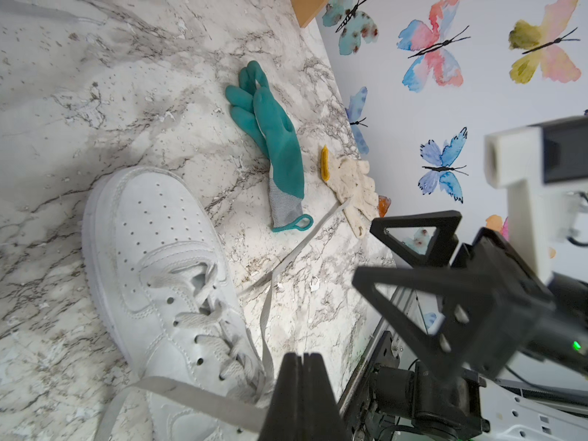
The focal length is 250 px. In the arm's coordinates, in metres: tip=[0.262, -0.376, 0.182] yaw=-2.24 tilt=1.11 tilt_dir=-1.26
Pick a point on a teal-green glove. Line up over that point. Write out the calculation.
Teal-green glove: at (271, 125)
Where the gripper would land: (200, 352)
Offset right in the picture ≈ 0.076 m
Offset up in the picture ≈ 0.225 m
Picture right, in the arm's axes = (cos(yaw), sin(yaw)) = (cos(-2.24), sin(-2.24)) = (-0.620, -0.784)
Picture up, in the arm's axes = (-sin(yaw), cos(yaw)) = (0.784, -0.620)
Move = offset right × picture right + offset up × picture up = 0.076 × (-0.620, -0.784) + 0.225 × (0.784, -0.620) = (0.129, -0.199) m
Goal = tip + move = (0.262, -0.376) + (0.129, -0.199) = (0.391, -0.575) m
Distance to move = √(0.129² + (-0.199)²) = 0.237 m
Lined up already (within 0.02 m)? 0.237 ≥ 0.02, so no
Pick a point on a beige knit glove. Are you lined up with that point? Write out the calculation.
Beige knit glove: at (355, 191)
Where the gripper would land: (200, 352)
Offset right in the picture ≈ 0.326 m
Offset up in the picture ≈ 0.250 m
Picture right, in the arm's axes = (cos(yaw), sin(yaw)) = (cos(-2.24), sin(-2.24)) = (-0.620, -0.784)
Picture up, in the arm's axes = (-sin(yaw), cos(yaw)) = (0.784, -0.620)
Move = offset right × picture right + offset up × picture up = 0.326 × (-0.620, -0.784) + 0.250 × (0.784, -0.620) = (-0.006, -0.411) m
Goal = tip + move = (0.262, -0.376) + (-0.006, -0.411) = (0.256, -0.787) m
Distance to move = √((-0.006)² + (-0.411)²) = 0.411 m
Lined up (within 0.02 m)? 0.411 ≥ 0.02, so no
